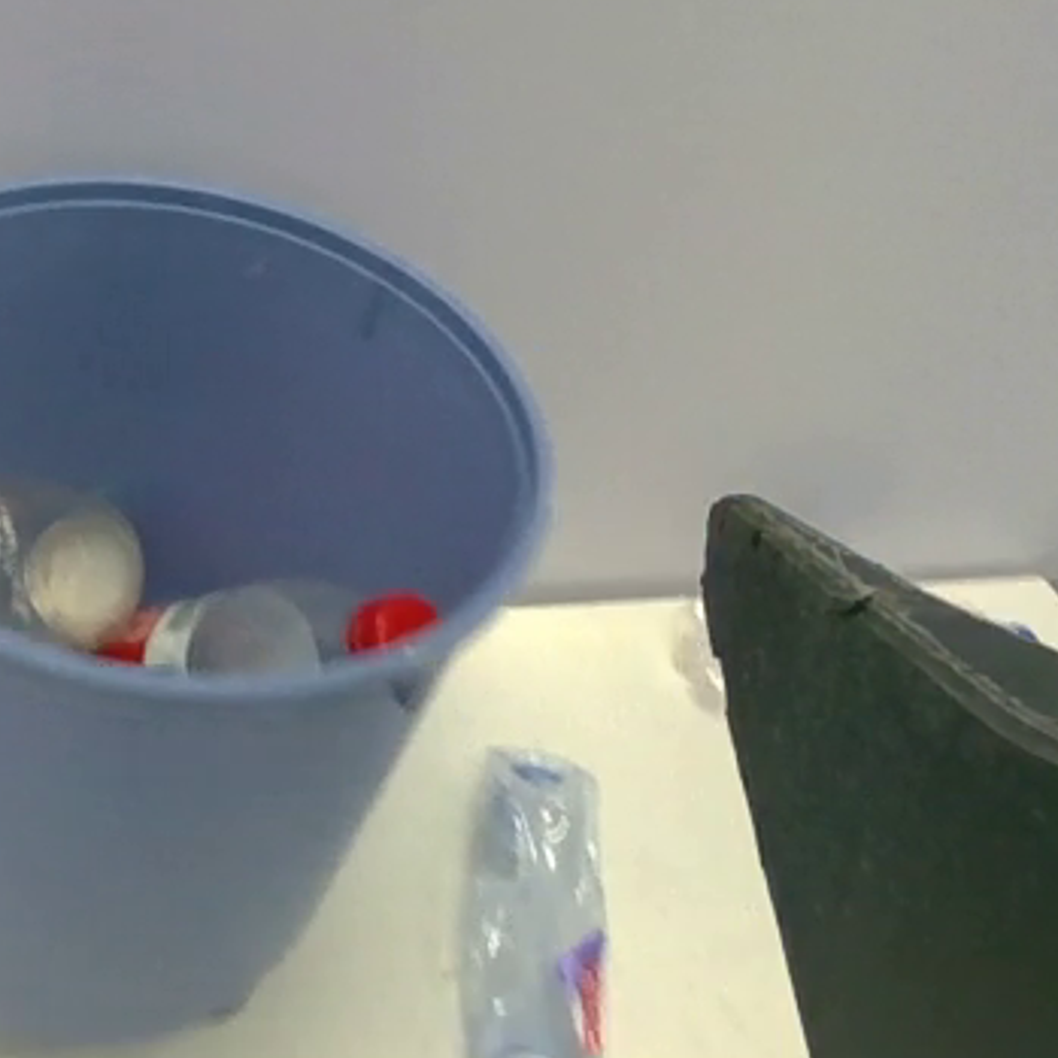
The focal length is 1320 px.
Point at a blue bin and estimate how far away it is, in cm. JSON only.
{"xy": [125, 338], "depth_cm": 52.8}
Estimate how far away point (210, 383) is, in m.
0.544
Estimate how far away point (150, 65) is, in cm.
49.3
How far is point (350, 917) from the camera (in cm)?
58.8
